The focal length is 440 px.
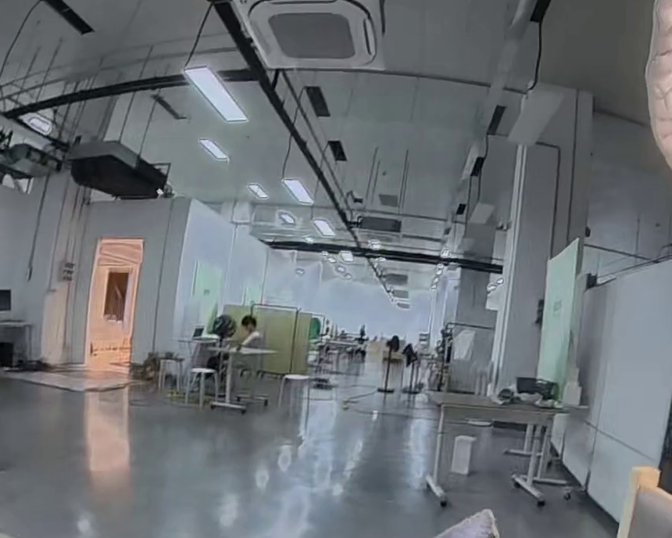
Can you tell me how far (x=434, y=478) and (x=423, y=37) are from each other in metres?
5.068

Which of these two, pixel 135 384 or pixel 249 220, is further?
pixel 249 220

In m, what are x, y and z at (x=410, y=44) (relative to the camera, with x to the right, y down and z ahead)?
(0.796, -2.981, 5.427)

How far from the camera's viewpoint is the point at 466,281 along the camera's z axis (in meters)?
6.938

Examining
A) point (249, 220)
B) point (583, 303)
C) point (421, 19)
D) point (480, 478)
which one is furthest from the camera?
point (249, 220)

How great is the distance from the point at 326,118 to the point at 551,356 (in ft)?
18.184

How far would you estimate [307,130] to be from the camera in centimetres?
710.5

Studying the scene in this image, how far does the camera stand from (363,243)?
763.7 centimetres

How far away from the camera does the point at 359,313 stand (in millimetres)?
7341

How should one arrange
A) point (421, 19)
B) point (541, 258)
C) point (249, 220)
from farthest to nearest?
point (249, 220)
point (541, 258)
point (421, 19)

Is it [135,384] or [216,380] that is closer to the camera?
[216,380]

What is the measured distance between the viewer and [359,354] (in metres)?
6.886

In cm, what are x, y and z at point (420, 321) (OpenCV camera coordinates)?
(139.5, 86.9, 729.7)

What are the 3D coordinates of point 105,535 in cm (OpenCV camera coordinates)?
(-130.5, 125.6, 188.1)

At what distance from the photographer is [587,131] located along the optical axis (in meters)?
5.688

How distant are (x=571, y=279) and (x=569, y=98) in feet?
12.183

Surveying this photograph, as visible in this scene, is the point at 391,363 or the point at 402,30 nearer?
the point at 402,30

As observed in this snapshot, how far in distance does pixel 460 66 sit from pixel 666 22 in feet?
18.179

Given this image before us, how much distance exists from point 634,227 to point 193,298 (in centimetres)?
728.5

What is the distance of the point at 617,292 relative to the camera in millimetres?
2931

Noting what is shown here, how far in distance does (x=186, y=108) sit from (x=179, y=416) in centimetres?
481.4

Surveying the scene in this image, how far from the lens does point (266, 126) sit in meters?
7.091

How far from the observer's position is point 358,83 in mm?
6496
